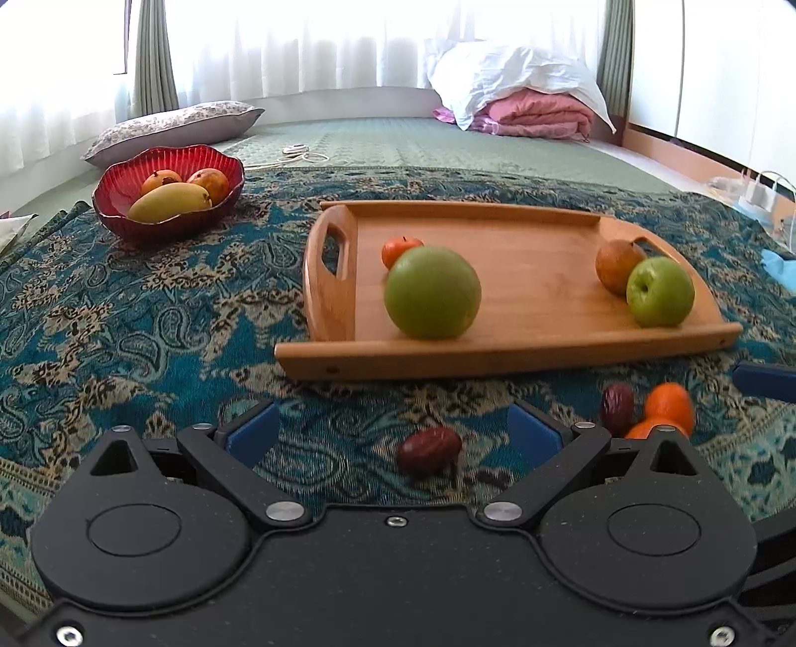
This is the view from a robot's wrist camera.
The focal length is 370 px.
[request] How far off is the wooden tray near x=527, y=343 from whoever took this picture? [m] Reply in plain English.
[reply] The estimated depth of the wooden tray near x=527, y=343 from the camera is 0.21 m.
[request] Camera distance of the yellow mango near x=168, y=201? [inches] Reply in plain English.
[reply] The camera sees the yellow mango near x=168, y=201 at a depth of 14 in.
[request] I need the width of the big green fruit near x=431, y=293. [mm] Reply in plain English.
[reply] A gripper closing on the big green fruit near x=431, y=293 needs an opening of about 57 mm.
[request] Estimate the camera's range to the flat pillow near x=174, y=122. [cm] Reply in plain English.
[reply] The range from the camera to the flat pillow near x=174, y=122 is 99 cm.
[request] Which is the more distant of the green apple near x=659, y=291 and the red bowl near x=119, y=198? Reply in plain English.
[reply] Between the red bowl near x=119, y=198 and the green apple near x=659, y=291, the one that lies farther from the camera is the red bowl.
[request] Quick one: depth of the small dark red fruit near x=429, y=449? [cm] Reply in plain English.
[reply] The z-distance from the camera to the small dark red fruit near x=429, y=449 is 16 cm.
